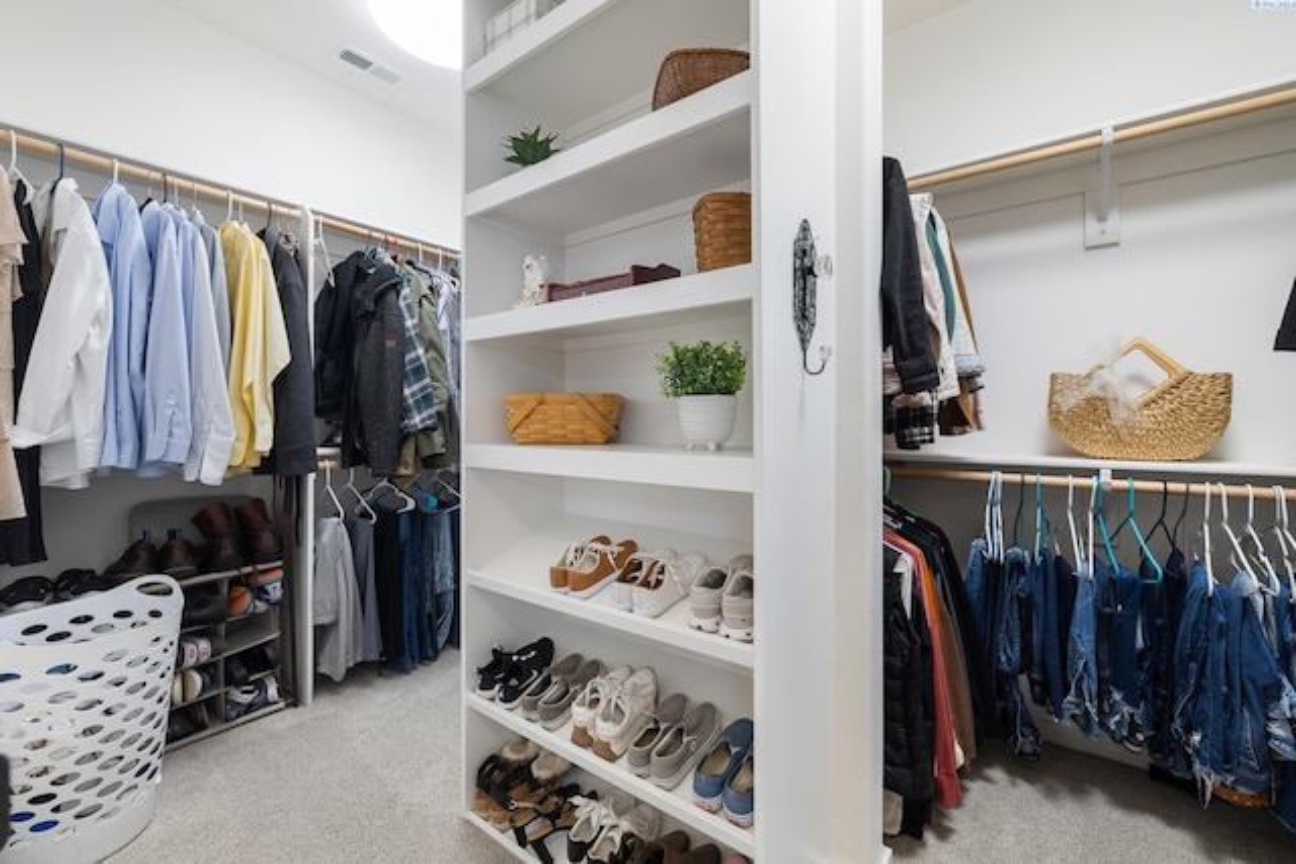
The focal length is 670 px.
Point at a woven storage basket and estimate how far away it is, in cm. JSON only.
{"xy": [1153, 415], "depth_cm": 160.5}
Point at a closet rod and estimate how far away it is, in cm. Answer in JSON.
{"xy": [142, 173], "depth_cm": 184.2}
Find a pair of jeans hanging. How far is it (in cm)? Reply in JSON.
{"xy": [1015, 654], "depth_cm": 167.0}
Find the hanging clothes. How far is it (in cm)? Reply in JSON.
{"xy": [69, 344], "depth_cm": 156.4}
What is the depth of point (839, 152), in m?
1.399
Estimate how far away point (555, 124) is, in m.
1.812
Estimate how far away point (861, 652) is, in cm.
137.2
